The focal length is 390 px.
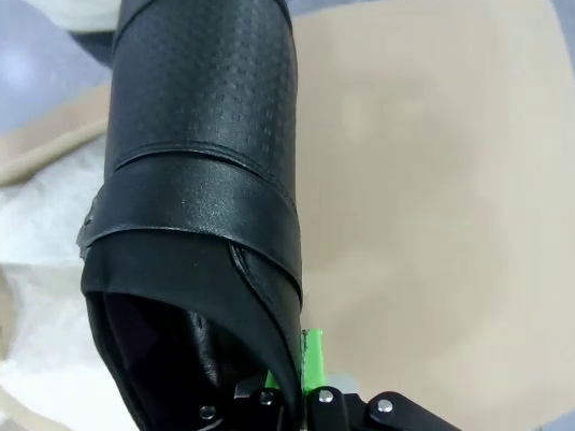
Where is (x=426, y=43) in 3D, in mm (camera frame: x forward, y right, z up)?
(368, 148, 182)

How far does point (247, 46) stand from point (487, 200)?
0.363 metres

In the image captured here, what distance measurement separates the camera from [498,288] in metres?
0.405

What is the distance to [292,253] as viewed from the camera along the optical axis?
0.364 feet

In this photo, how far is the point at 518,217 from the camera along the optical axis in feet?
1.284

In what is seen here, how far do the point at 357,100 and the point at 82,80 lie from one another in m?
1.381

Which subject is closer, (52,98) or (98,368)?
(98,368)

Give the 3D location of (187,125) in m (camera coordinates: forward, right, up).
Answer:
(0.102, -0.027, 0.025)

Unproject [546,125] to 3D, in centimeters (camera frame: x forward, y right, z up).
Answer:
(37.4, 30.1, 10.7)

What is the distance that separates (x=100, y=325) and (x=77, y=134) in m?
0.230

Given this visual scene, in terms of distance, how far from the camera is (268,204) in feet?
0.346

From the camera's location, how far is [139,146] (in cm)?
10.2

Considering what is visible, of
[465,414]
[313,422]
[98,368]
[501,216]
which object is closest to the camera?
[313,422]

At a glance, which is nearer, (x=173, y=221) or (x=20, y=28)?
(x=173, y=221)

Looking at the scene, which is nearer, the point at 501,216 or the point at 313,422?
the point at 313,422

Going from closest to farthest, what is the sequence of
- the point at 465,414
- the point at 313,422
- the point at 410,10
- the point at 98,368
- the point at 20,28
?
1. the point at 313,422
2. the point at 98,368
3. the point at 410,10
4. the point at 465,414
5. the point at 20,28

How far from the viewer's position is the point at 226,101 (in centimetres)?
10.7

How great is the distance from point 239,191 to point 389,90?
0.325 m

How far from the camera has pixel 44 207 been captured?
316mm

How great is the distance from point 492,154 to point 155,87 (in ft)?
1.255

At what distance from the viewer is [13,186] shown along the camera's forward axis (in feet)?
1.145

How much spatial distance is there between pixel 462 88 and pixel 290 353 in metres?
0.373

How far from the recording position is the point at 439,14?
1.188ft
